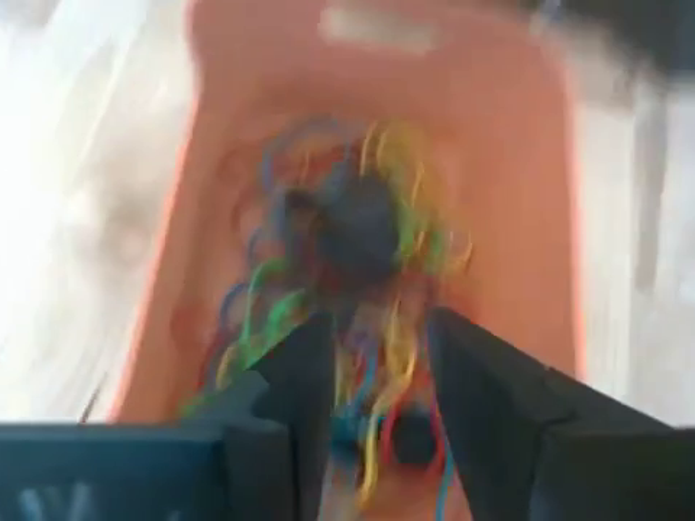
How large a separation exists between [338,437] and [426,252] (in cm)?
9.3

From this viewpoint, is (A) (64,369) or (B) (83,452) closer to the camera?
(B) (83,452)

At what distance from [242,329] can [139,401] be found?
0.05 m

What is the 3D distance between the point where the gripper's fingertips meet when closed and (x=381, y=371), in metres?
0.09

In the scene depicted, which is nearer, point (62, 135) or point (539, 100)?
point (539, 100)

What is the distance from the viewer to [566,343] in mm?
150

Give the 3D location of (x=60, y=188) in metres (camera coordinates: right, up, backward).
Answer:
(-0.133, 0.033, -0.213)

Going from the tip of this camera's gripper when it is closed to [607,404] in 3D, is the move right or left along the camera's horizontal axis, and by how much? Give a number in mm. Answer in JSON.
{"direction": "right", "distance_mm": 29}

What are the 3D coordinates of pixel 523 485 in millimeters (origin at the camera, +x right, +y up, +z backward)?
(25, -31, -66)

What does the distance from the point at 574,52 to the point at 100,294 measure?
0.29 meters

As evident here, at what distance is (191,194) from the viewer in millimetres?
187

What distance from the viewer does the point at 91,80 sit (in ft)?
0.76

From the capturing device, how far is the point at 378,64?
0.21 meters

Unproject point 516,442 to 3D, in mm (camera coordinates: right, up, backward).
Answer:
(24, -26, -68)

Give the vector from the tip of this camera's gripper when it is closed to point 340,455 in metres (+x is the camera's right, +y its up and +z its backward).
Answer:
(-0.010, -0.057, -0.075)

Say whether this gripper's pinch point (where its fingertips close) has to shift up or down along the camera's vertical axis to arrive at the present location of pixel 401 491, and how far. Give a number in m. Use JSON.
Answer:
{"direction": "down", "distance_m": 0.071}

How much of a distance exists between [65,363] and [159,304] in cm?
5.8

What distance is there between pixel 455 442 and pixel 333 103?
18.1 cm

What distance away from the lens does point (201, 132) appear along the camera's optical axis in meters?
0.18

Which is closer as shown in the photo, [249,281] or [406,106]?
[249,281]

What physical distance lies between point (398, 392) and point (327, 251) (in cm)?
6.7

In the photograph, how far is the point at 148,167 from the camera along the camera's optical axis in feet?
0.73

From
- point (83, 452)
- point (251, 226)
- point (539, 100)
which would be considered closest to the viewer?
point (83, 452)

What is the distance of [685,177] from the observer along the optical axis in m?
0.27

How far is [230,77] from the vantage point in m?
0.19

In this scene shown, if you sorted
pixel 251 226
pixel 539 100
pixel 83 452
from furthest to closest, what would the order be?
pixel 251 226 → pixel 539 100 → pixel 83 452

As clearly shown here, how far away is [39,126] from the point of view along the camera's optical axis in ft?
0.72
